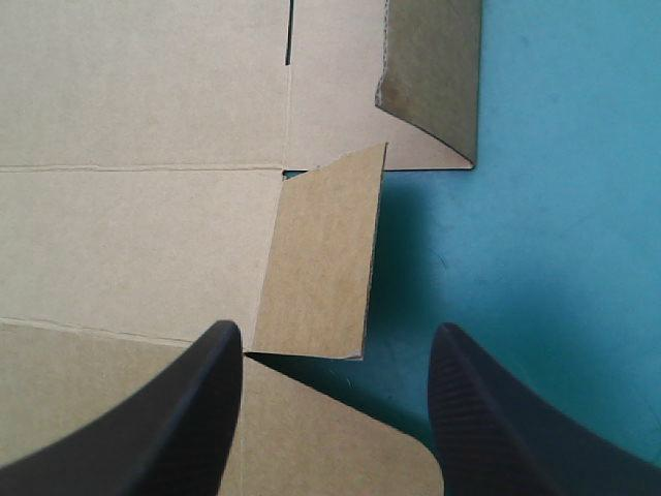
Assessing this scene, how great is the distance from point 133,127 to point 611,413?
302 millimetres

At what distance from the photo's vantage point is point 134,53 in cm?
33.4

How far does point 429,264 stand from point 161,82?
20.3 centimetres

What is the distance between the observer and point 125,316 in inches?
12.32

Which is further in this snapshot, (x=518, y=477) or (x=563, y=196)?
(x=563, y=196)

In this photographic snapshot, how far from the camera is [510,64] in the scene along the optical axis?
246 mm

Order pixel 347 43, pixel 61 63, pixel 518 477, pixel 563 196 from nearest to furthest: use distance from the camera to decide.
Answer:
pixel 518 477 → pixel 563 196 → pixel 347 43 → pixel 61 63

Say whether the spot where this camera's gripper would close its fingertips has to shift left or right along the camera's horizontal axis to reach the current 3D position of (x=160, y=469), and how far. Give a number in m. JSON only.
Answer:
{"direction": "left", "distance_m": 0.024}

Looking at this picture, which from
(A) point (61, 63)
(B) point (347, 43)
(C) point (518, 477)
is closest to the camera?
(C) point (518, 477)

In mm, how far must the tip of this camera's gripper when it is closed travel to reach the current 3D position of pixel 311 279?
108

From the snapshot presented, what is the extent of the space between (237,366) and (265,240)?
0.170 meters

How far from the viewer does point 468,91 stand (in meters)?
0.233

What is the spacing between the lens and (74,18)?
358 millimetres

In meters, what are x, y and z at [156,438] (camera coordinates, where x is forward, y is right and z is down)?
(0.072, -0.024, 0.030)

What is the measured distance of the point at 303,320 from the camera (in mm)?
225

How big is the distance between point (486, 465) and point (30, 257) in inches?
13.73

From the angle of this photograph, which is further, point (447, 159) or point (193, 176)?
point (193, 176)

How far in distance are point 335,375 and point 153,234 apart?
5.56 inches

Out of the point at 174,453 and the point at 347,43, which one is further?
the point at 347,43

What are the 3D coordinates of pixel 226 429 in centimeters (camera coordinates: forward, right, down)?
(10.9, -2.2, 4.4)

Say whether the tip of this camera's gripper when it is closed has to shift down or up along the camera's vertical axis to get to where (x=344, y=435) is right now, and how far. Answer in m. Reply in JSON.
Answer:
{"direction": "down", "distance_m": 0.073}

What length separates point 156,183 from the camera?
316mm

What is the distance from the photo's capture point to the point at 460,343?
0.350 ft

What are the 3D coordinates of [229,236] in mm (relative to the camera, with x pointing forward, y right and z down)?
(292, -57, 7)

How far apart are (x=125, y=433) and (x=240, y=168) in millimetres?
231

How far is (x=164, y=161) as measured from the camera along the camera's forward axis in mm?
315

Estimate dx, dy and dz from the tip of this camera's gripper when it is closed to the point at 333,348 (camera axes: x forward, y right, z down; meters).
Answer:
(0.076, 0.000, 0.016)
